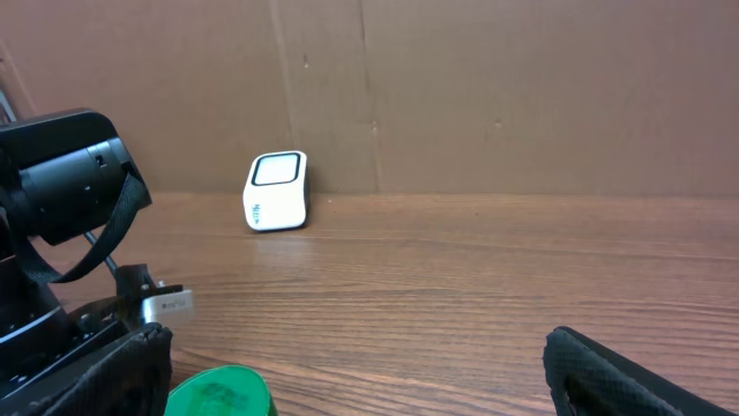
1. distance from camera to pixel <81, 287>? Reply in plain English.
Measured from the camera, pixel <81, 287> is 47.5 cm away.
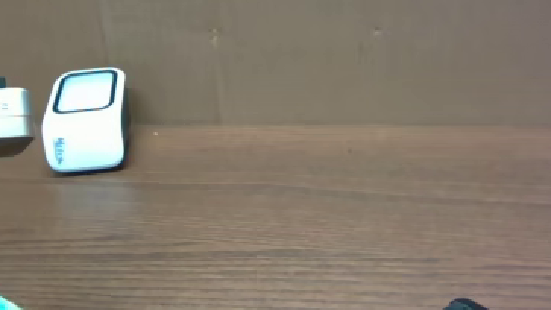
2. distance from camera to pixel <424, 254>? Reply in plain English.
Measured from the camera, pixel <424, 254> is 40.4 cm away.
